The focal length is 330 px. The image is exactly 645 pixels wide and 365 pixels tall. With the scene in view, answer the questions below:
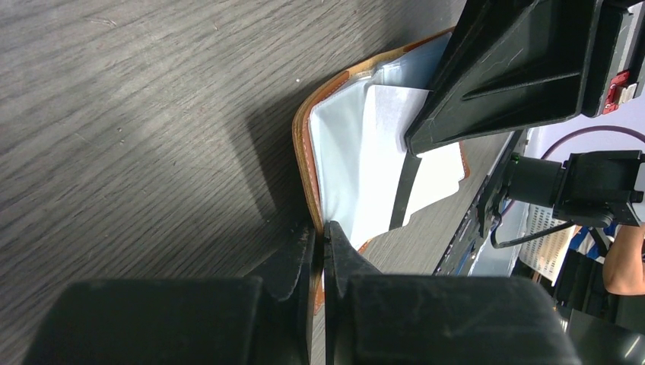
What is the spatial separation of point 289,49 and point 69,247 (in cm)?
9.1

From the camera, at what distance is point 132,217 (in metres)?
0.09

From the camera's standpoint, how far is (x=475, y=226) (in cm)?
41.5

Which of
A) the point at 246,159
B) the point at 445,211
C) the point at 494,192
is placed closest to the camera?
the point at 246,159

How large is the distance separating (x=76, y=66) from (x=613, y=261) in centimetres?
158.0

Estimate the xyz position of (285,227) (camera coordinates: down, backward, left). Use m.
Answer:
(0.018, -0.141, 0.016)

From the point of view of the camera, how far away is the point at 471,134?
0.17m

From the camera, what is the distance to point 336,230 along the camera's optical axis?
0.395 ft

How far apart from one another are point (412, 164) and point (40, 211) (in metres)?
0.16

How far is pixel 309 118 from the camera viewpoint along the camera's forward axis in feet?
0.40

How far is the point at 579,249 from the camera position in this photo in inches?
57.57

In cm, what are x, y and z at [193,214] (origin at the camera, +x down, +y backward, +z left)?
(1.0, -10.5, 4.1)

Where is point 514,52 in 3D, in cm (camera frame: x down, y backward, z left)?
(-5.9, -14.5, -8.6)

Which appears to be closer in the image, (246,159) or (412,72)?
(246,159)

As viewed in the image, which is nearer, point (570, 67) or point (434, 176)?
point (570, 67)

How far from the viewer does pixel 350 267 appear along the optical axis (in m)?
0.09

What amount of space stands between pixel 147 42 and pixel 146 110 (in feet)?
0.06

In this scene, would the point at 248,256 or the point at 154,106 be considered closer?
the point at 154,106

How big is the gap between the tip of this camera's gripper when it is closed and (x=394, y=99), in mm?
70

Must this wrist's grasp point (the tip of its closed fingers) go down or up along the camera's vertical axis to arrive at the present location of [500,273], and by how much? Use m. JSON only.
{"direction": "down", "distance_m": 0.179}

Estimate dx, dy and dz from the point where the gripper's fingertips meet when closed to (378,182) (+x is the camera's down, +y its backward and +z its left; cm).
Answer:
(-1.9, -2.4, -3.2)

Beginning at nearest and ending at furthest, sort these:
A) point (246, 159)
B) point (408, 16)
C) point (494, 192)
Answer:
point (246, 159), point (408, 16), point (494, 192)

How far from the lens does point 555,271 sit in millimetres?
921

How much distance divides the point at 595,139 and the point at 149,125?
558mm

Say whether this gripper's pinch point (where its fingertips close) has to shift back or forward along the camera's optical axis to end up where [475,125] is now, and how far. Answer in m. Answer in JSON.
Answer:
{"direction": "forward", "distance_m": 0.019}

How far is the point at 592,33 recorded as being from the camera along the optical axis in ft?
0.43
